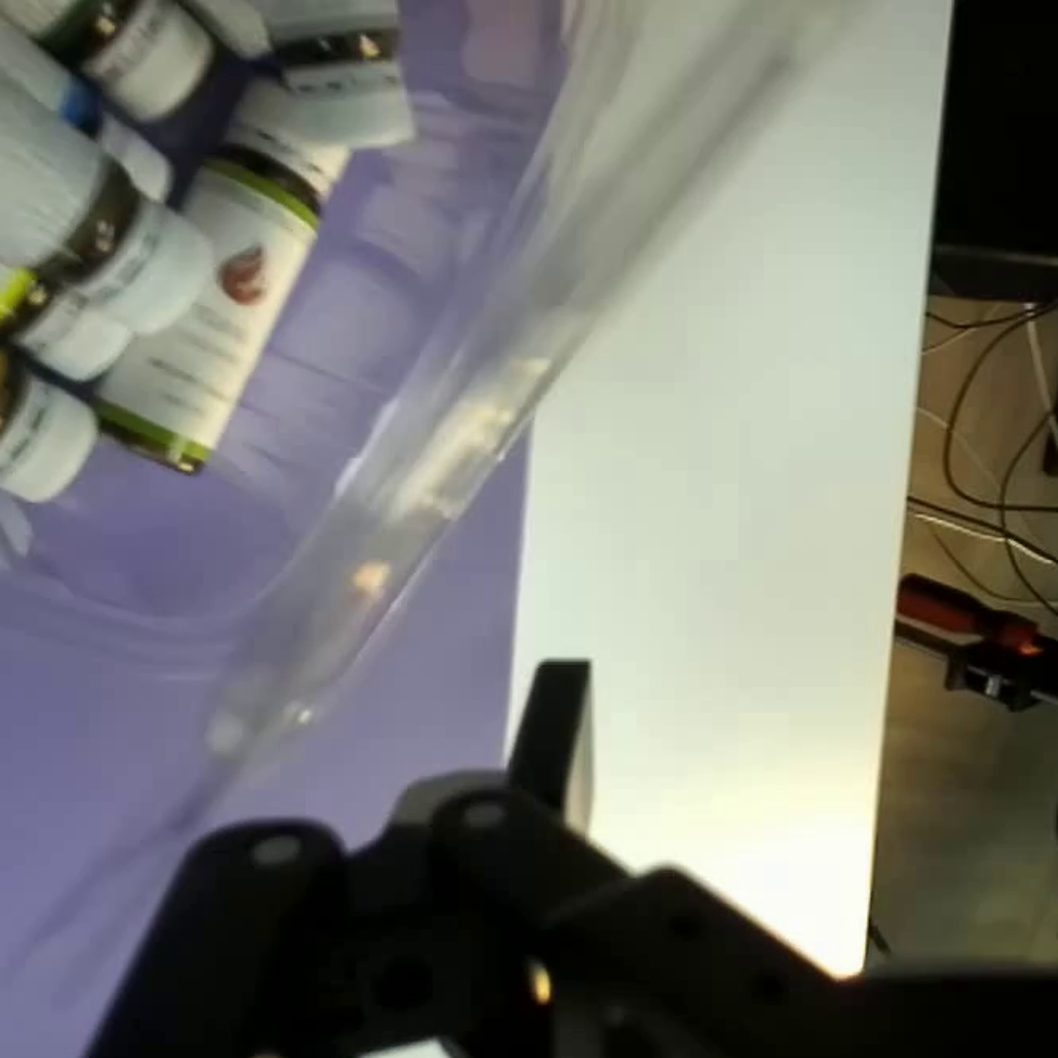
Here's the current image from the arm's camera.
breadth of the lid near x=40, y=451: 1.6 centimeters
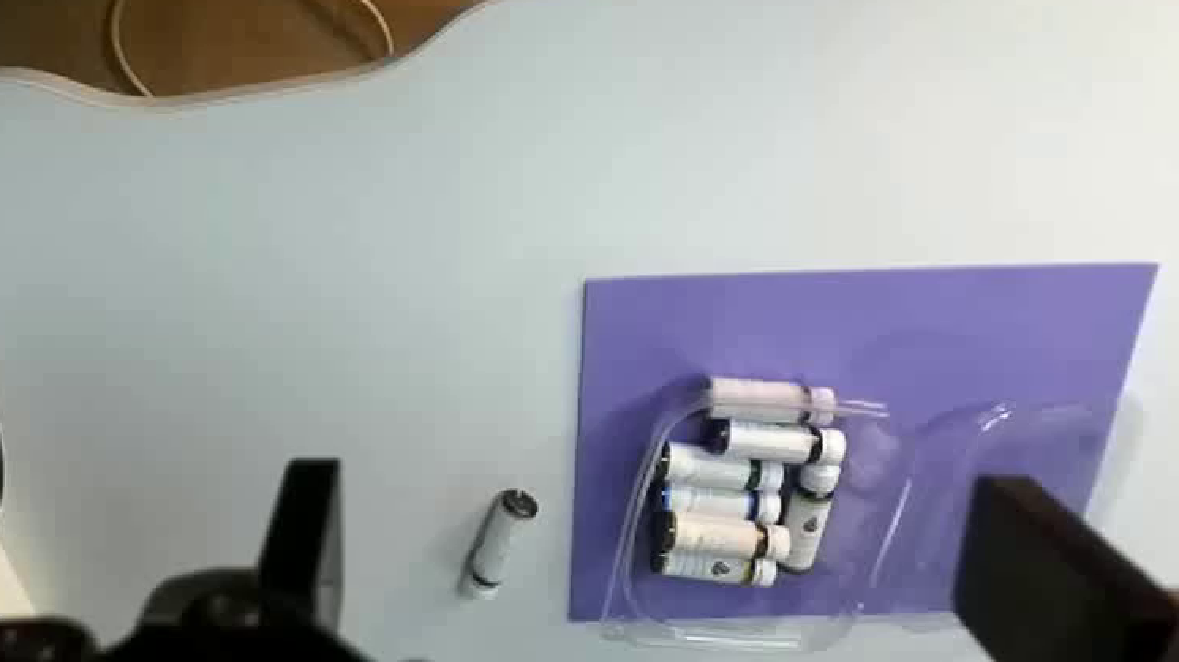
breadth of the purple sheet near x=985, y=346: 32.6 centimeters
